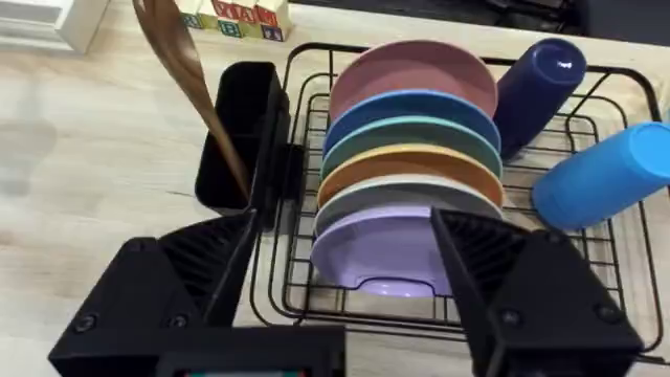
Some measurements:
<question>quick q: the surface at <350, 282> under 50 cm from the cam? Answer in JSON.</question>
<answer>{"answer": true}</answer>
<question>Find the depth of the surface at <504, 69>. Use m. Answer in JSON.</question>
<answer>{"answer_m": 0.534}</answer>
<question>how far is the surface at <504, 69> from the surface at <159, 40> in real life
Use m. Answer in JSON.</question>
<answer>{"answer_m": 0.441}</answer>
